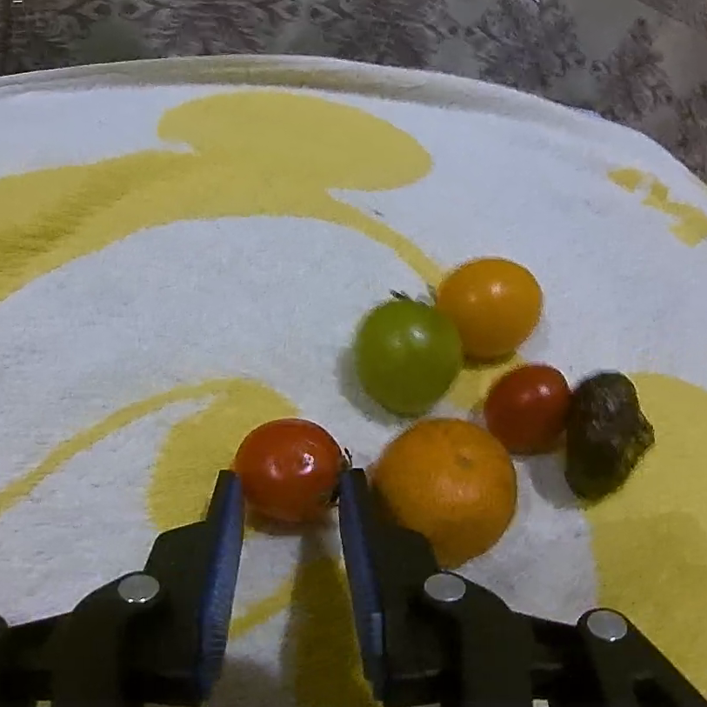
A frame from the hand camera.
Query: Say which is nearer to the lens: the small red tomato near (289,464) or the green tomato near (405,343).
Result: The small red tomato.
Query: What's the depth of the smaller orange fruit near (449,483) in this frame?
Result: 11.8 cm.
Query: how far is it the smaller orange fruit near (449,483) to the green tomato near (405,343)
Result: 4.8 cm.
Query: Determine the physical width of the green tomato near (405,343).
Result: 3.3 cm.
